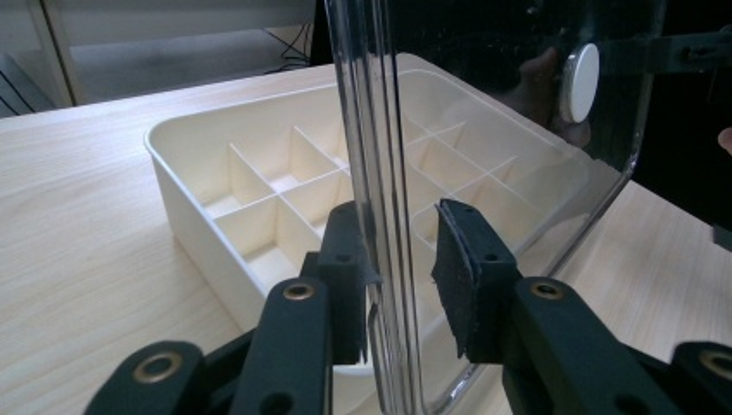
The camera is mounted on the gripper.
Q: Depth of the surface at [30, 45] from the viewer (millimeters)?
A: 1103 millimeters
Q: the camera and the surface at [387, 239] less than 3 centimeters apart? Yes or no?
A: No
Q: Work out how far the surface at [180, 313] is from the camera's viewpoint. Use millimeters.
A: 223 millimeters
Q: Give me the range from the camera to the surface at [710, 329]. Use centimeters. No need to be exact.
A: 32 centimeters
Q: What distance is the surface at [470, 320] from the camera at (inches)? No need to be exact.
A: 3 inches
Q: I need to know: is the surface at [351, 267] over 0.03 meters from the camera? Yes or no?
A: Yes
